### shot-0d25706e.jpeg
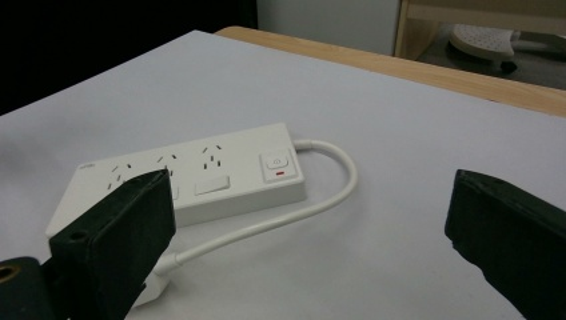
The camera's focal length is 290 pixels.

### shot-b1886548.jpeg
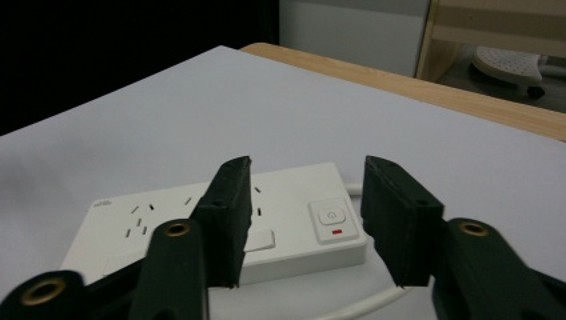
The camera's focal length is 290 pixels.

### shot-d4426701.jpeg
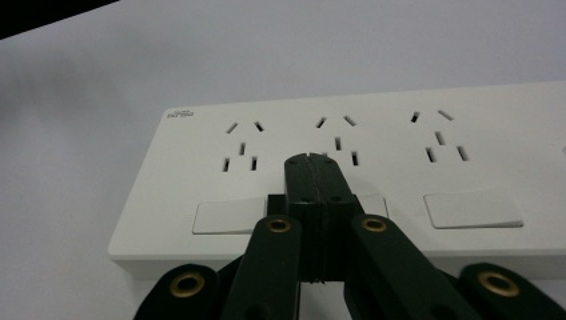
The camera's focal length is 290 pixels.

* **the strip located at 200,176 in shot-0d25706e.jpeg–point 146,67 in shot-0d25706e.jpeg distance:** 34.5 centimeters.
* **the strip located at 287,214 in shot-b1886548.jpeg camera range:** 21.5 centimeters.
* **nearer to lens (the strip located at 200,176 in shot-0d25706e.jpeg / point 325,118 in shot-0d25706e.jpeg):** The strip located at 200,176 in shot-0d25706e.jpeg.
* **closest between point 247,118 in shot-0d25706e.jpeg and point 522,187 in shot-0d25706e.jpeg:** Point 522,187 in shot-0d25706e.jpeg.
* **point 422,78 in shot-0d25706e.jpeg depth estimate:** 40.5 centimeters.
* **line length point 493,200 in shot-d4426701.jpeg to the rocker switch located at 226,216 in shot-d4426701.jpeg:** 9.8 centimeters.
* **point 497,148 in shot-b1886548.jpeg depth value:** 28.2 centimeters.
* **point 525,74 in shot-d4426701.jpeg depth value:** 18.1 centimeters.
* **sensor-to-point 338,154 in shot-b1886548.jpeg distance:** 29.9 centimeters.
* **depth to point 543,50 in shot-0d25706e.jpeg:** 150.7 centimeters.
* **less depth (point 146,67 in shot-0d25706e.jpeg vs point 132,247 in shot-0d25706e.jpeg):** Point 132,247 in shot-0d25706e.jpeg.
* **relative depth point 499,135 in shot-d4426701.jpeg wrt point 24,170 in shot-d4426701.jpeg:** -5.5 centimeters.
